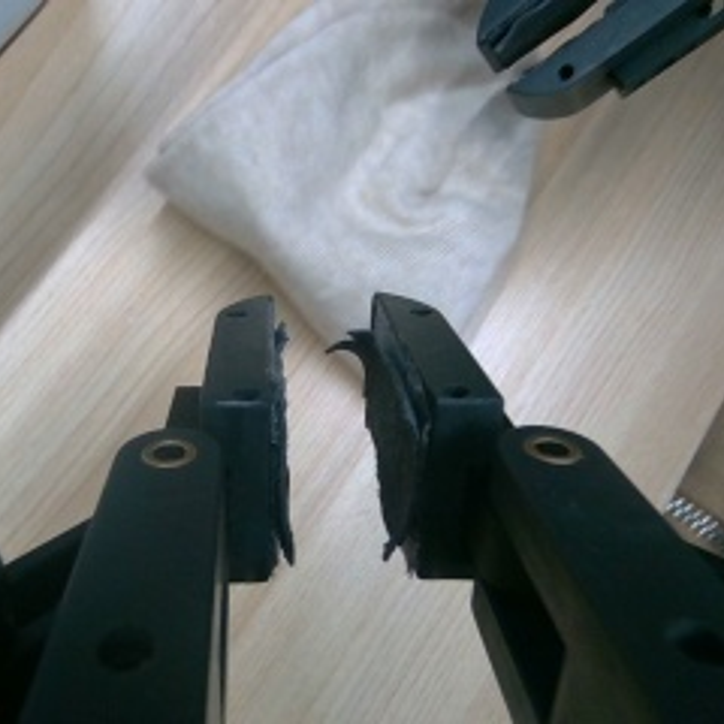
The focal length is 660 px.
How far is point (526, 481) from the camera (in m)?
0.068
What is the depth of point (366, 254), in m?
0.155
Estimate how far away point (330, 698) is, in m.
0.164
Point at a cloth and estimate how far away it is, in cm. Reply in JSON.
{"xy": [351, 158], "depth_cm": 15.9}
